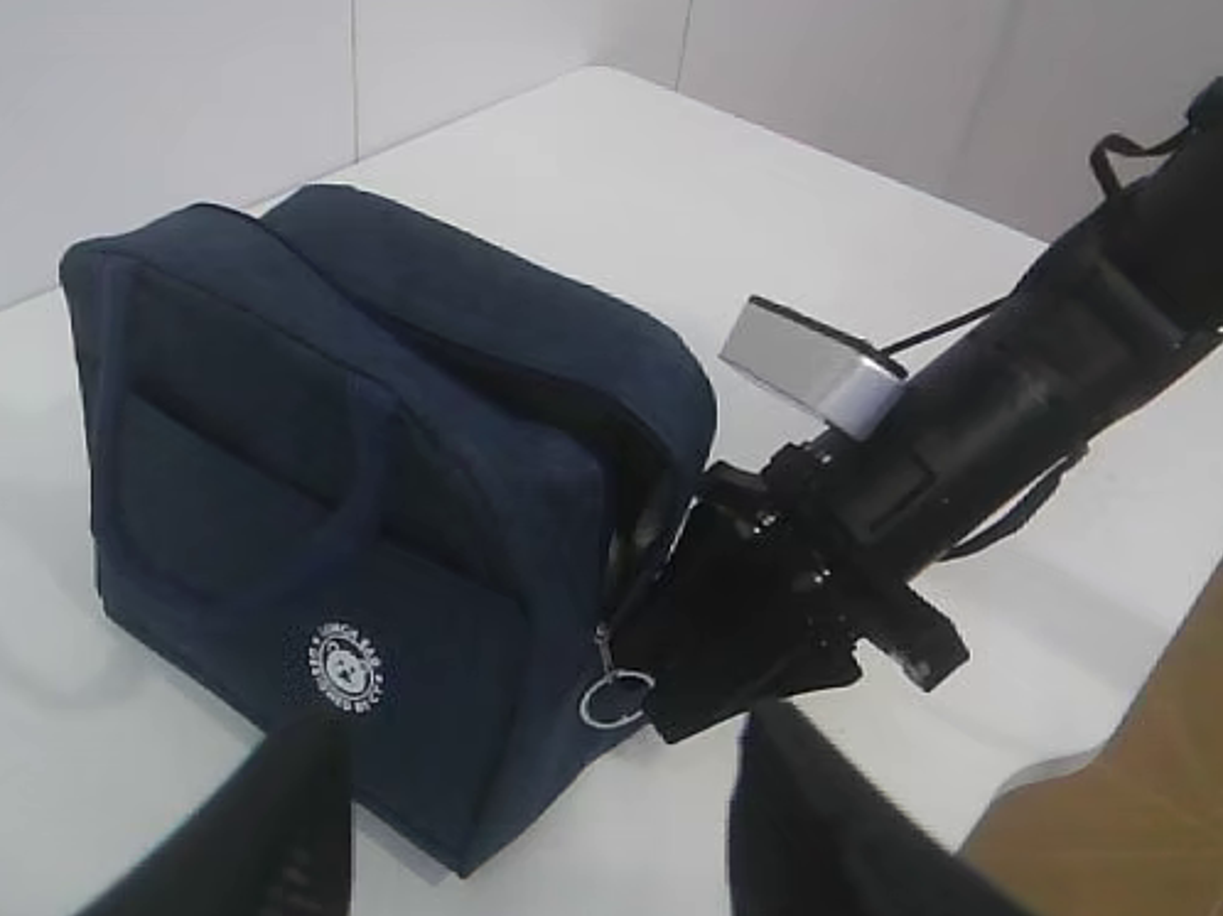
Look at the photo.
Which would take fewer copies to span the length of a table: the bag at (396,458) or the white logo? Answer: The bag.
Held at the same distance in front of a wrist camera, which would block more of the view, the bag at (396,458) or the white logo? Answer: The bag.
If a marble started at the bag at (396,458) and rolled straight toward the left edge of the photo, would it cross the photo's centre line? Answer: No.
From the middle of the image, which direction, right or left, should a sideways sweep go so that it reaches the border having never met the white logo? Answer: Right.
